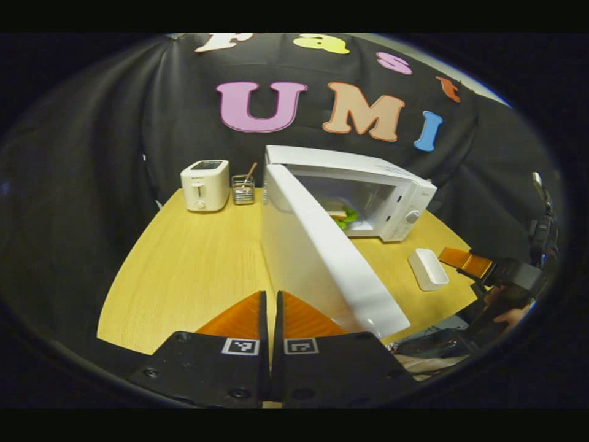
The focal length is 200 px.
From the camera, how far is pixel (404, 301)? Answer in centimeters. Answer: roughly 37.9 centimeters
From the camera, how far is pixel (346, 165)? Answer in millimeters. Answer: roughly 402 millimeters
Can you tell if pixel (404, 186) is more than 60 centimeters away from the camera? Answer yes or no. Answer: no
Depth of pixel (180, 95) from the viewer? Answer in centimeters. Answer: roughly 48.2 centimeters
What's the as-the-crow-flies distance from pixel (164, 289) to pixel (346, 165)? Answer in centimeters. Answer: roughly 49.0 centimeters
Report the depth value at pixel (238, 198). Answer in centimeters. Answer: roughly 68.2 centimeters
